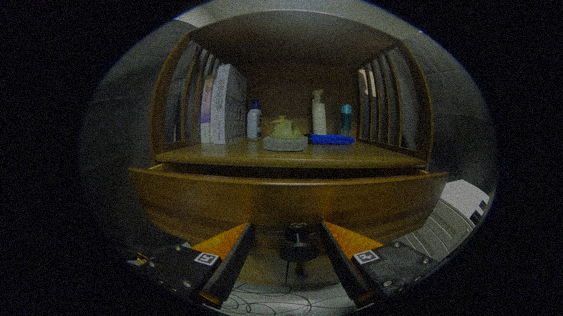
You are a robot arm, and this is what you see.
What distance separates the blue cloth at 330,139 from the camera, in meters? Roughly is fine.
I'd say 0.36 m.
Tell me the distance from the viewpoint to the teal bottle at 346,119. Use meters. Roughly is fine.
0.41 m from the camera.
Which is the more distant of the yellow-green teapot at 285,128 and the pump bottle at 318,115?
Farther: the pump bottle
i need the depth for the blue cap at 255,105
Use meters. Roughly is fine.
0.37 m, roughly.
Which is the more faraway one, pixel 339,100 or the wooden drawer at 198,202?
Pixel 339,100 is further.
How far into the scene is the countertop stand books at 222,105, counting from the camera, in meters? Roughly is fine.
Estimated at 0.29 m.
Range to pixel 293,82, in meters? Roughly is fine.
0.46 m or so.
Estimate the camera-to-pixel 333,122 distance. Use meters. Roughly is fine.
Its depth is about 0.50 m.
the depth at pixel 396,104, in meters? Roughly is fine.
Around 0.25 m.
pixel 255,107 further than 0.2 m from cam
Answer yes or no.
Yes
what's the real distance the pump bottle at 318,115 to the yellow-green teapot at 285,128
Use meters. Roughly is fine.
It comes to 0.22 m.
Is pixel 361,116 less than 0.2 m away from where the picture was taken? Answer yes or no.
No
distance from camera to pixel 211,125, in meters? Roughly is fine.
Looks like 0.34 m.
